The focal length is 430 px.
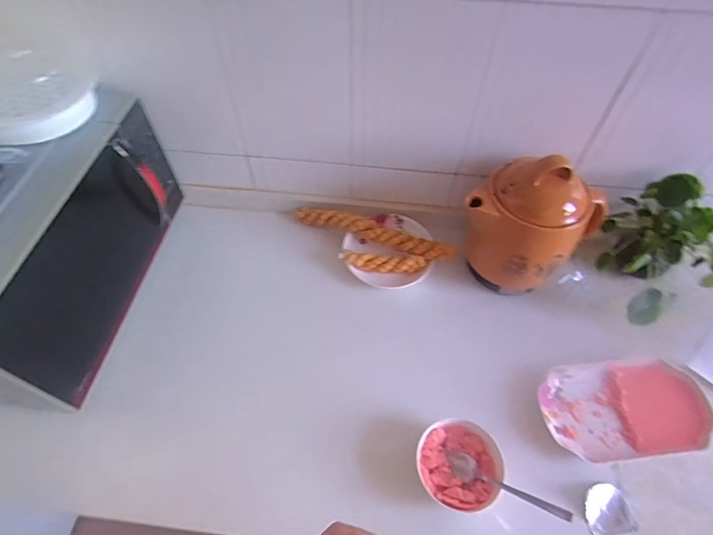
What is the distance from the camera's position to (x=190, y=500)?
0.679m

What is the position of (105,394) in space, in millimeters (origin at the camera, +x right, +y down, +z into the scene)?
(-394, 199, 668)

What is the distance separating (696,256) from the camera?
0.710m

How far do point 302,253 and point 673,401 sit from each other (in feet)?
2.171

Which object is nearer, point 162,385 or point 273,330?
point 162,385

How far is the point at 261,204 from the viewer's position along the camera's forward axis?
88.5cm

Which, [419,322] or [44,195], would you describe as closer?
[44,195]

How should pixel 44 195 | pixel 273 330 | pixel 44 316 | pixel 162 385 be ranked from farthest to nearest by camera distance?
pixel 273 330, pixel 162 385, pixel 44 316, pixel 44 195

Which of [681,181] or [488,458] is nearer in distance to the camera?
[488,458]

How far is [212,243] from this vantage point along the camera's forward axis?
32.48 inches

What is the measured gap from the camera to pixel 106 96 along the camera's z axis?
0.669m

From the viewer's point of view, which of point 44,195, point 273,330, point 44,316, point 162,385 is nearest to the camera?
point 44,195

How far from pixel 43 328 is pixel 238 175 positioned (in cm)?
41.2

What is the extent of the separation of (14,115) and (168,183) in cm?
25.1

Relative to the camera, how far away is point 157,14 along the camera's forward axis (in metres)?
0.622

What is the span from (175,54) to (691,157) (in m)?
0.878

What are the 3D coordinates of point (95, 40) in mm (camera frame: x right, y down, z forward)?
(-388, -337, 631)

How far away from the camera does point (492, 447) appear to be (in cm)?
60.8

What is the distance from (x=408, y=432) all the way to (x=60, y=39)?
2.726ft

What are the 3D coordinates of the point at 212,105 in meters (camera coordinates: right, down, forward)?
(-0.247, -0.279, 0.733)

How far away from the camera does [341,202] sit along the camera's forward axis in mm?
878

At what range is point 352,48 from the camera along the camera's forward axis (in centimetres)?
61.7

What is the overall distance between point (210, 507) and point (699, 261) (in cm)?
90.0
